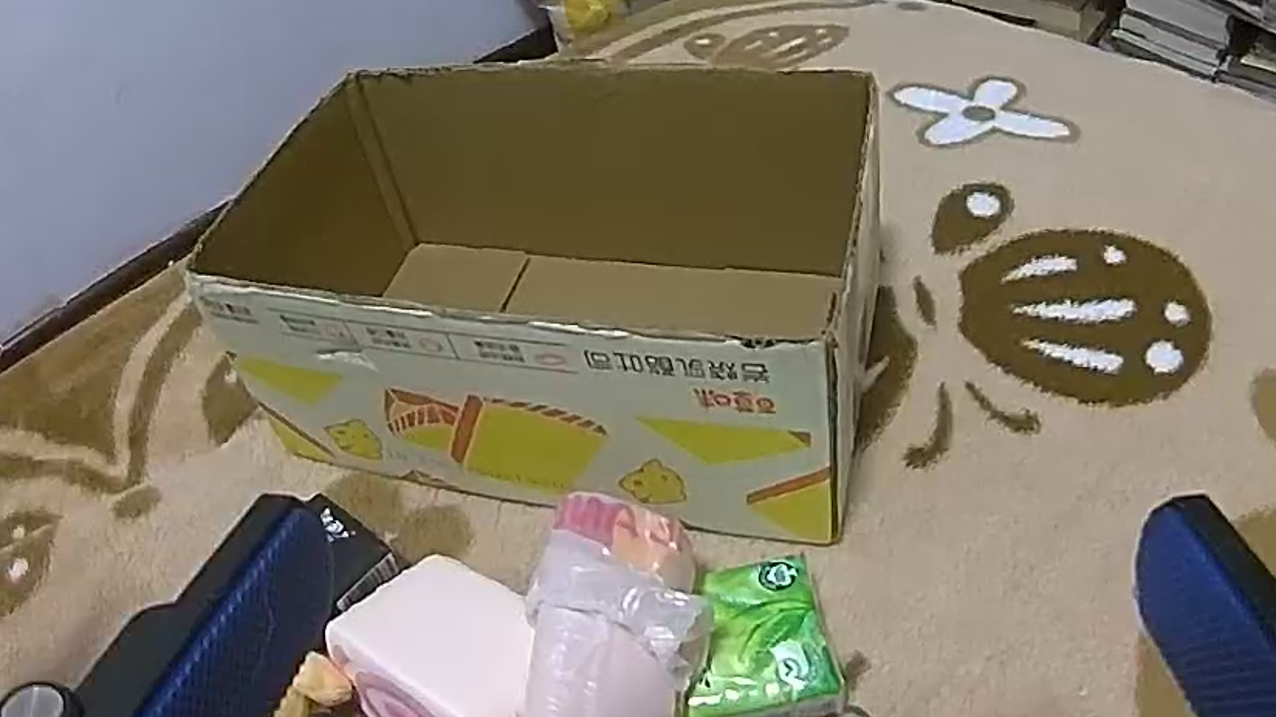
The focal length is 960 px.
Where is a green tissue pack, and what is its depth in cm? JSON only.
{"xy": [768, 671], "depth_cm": 27.1}
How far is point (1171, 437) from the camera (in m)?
0.35
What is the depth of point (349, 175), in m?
0.42
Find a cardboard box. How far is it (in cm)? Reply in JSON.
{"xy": [562, 279], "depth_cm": 45.8}
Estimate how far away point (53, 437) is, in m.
0.41
